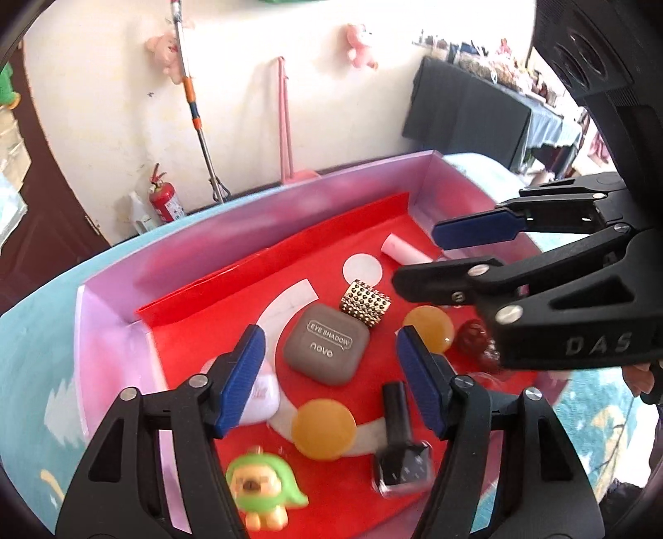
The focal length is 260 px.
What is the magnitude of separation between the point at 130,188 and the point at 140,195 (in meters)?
0.068

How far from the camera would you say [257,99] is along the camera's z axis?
0.879m

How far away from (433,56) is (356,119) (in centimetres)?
59.3

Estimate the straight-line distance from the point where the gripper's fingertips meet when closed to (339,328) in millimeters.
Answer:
33

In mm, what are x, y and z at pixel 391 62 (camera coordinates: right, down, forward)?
(308, -1001, 951)

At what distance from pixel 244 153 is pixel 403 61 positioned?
938 mm

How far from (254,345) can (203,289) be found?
0.090 meters

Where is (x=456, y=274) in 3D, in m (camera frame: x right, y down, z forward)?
(0.054, 0.004, 0.099)

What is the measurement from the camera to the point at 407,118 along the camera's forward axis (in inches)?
50.28

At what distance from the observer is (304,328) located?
159 mm

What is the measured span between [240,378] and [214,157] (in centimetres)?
116.5

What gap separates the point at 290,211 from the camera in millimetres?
176

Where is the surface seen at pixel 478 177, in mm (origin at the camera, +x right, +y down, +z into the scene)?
(215, -125, 307)

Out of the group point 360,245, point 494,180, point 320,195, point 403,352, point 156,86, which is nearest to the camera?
point 403,352

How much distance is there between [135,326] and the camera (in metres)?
0.165

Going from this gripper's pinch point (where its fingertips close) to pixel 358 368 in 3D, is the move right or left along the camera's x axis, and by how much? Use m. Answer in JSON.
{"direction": "right", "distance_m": 0.020}

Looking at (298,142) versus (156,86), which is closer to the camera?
(156,86)

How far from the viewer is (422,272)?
0.111m

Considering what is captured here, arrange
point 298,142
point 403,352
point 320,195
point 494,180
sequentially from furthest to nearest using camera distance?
point 298,142 > point 494,180 > point 320,195 > point 403,352

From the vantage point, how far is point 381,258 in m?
0.212

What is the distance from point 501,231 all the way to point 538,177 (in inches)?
80.65

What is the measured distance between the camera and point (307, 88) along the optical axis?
0.928 m

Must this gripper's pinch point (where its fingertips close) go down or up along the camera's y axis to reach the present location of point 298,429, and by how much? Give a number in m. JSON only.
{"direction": "down", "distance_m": 0.060}

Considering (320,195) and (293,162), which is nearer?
(320,195)

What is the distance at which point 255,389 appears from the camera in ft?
0.432

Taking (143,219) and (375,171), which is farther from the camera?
(143,219)

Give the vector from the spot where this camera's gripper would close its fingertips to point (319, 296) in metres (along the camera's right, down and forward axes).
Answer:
(-0.007, -0.011, 0.063)
